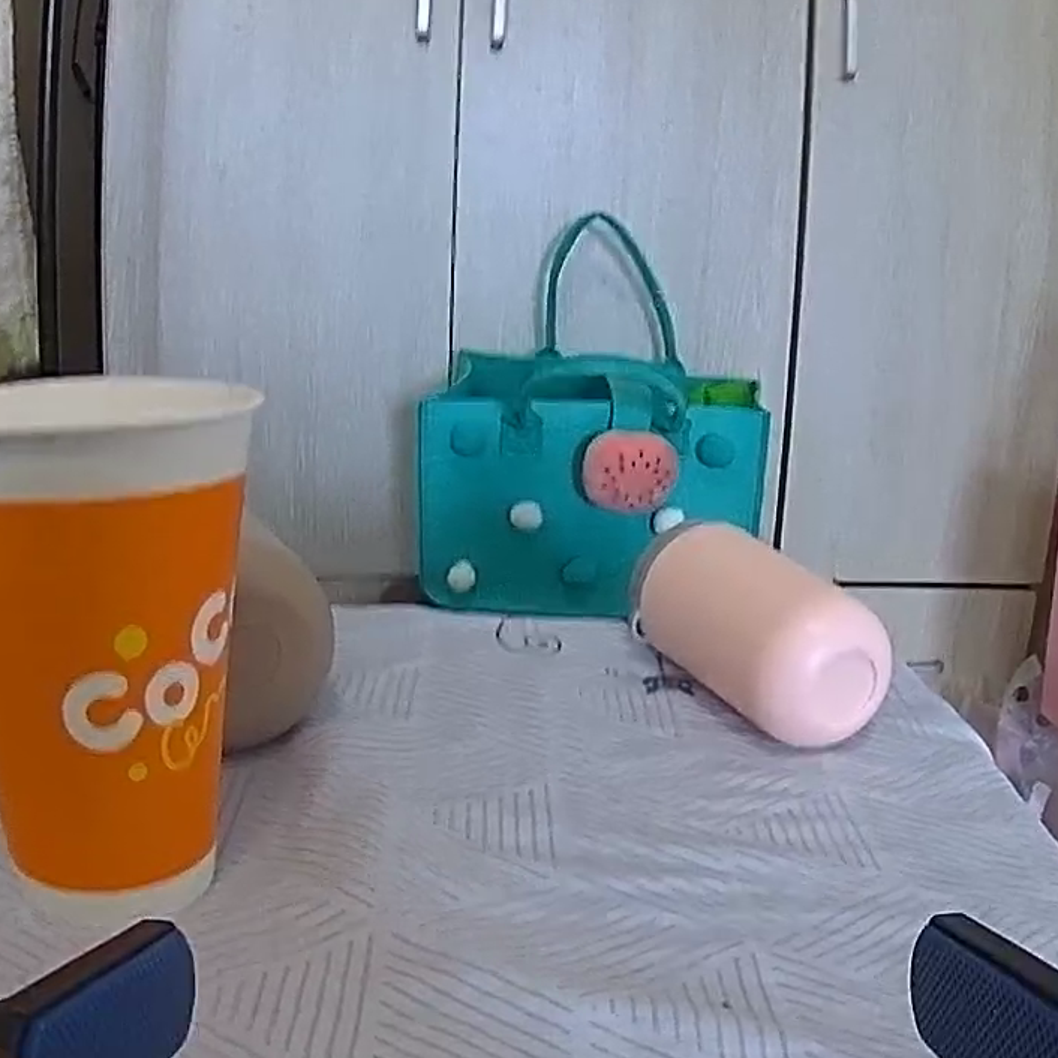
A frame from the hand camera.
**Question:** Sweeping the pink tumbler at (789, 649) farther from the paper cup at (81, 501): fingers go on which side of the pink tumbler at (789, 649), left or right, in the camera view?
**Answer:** left

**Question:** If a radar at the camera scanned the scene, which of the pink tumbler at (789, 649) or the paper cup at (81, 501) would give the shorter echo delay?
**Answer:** the paper cup

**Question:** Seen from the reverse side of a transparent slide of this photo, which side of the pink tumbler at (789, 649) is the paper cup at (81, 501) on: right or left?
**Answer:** right

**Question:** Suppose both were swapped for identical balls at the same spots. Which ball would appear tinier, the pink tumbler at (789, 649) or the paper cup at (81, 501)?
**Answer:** the pink tumbler

